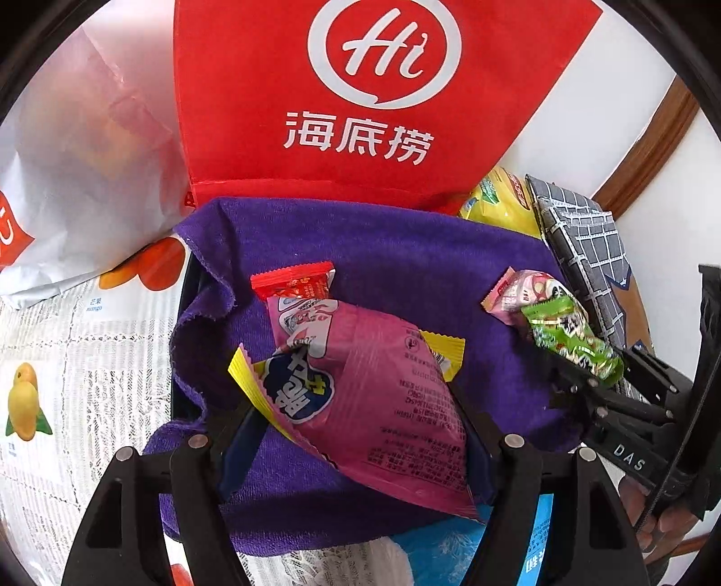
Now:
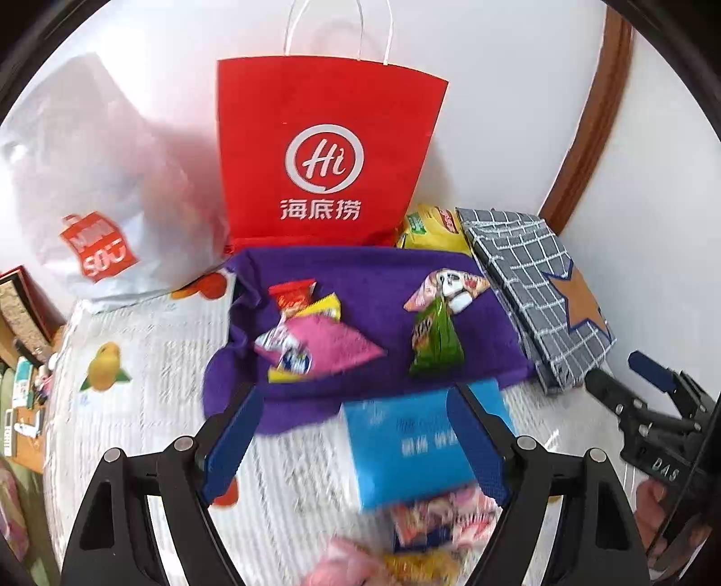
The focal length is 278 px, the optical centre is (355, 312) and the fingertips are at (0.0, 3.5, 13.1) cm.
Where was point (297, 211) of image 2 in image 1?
[316, 136]
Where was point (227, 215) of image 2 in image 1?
[182, 138]
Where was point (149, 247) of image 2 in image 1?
[44, 213]
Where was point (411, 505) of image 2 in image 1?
out of view
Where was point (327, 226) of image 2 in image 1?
[367, 169]
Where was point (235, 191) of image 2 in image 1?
[198, 90]
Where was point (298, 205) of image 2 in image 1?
[320, 125]
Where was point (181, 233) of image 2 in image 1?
[96, 179]
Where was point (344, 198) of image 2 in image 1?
[407, 124]
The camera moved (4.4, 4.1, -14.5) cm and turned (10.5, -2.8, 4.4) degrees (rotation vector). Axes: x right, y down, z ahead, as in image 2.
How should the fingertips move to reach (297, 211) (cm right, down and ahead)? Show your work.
In image 1: (316, 136)
Lens distortion: noticeable, but triangulation still works here
Without the rotation = (316, 136) rotated by (-10.5, 2.8, -4.4) degrees = (322, 204)
Parallax in x = 322 - 297 = 25 px
Pixels from centre = 322 - 355 = -33 px
Depth = (focal length * move right - pixels from centre * move ahead) / parallax = (278 * 4.4 - (-33) * (-14.5)) / 25 = (1223.2 - 478.5) / 25 = 744.7 / 25 = 29.8 cm
Right of the camera: about -6.5 cm
Down from the camera: about -11.5 cm
From the fingertips = (right, down, depth) - fingertips = (-6.5, -11.5, 29.8) - (0.0, 3.5, 13.1) = (-6.5, -15.0, 16.7) cm
Would closing now pinch that exact spot? no
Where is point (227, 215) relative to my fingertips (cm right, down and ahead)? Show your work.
In image 1: (182, 138)
Lens distortion: too large to triangulate
Estimated depth: about 28.4 cm
Right of the camera: about -14.8 cm
Down from the camera: about -11.3 cm
From the fingertips = (right, down, depth) - fingertips = (-14.8, -11.3, 28.4) - (0.0, 3.5, 13.1) = (-14.8, -14.8, 15.3) cm
Would closing now pinch that exact spot? no
